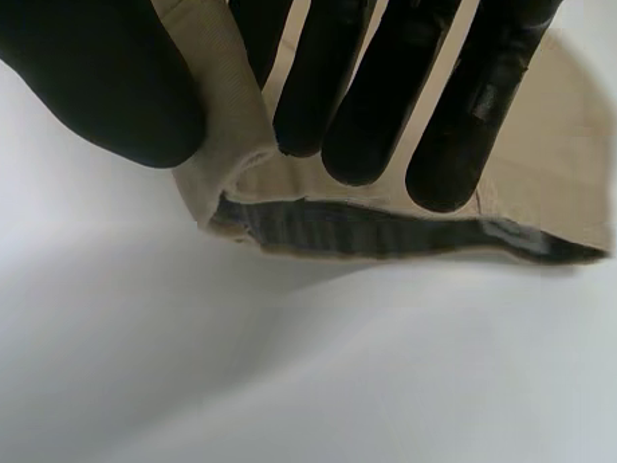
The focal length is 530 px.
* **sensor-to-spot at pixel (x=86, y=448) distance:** 276 millimeters
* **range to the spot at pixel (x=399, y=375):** 359 millimeters
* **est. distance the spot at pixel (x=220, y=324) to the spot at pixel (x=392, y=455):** 135 millimeters
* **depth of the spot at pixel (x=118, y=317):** 303 millimeters
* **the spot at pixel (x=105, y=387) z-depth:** 289 millimeters
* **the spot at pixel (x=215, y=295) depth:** 327 millimeters
